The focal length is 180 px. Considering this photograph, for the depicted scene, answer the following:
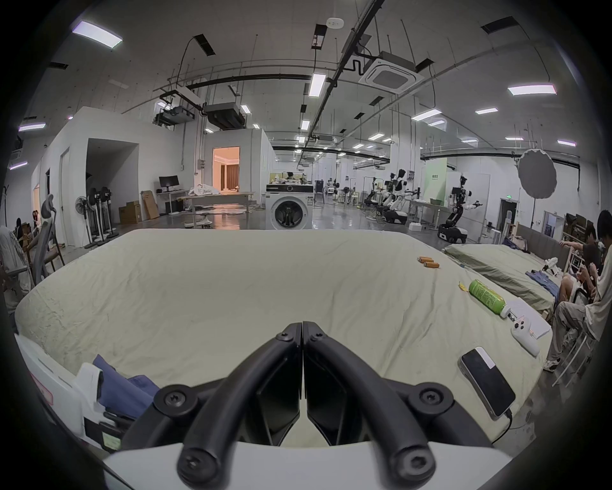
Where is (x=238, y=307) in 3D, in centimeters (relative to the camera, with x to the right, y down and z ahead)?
(-15.7, 14.4, 38.9)

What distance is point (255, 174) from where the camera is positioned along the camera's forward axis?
251.93 inches

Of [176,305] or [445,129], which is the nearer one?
[176,305]

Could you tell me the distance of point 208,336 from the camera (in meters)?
0.29

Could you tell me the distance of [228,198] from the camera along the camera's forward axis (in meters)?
2.03

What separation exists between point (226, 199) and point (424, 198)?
5.48 metres

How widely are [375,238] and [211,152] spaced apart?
7.32 meters

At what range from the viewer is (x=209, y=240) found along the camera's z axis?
0.82 meters

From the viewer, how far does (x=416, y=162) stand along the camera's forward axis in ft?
19.17

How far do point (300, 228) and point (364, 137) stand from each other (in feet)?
26.10

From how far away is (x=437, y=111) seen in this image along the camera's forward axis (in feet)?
10.23

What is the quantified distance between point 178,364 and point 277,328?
0.675 ft

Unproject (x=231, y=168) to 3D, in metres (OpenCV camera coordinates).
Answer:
(-3.066, -3.143, 6.632)

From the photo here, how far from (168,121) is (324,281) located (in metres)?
7.28

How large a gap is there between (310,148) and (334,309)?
8409 millimetres

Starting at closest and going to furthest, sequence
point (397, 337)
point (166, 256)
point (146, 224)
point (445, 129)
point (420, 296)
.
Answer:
point (397, 337) → point (420, 296) → point (166, 256) → point (146, 224) → point (445, 129)

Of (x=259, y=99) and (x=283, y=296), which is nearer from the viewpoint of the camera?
(x=283, y=296)

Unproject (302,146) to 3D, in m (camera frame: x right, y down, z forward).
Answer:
(-0.180, -4.667, 7.791)

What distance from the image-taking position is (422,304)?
1.326 ft

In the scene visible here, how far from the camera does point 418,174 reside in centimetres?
598.1

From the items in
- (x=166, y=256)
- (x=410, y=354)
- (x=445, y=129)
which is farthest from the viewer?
(x=445, y=129)

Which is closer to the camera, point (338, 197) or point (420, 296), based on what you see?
point (420, 296)

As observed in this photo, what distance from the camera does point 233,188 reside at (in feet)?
22.78
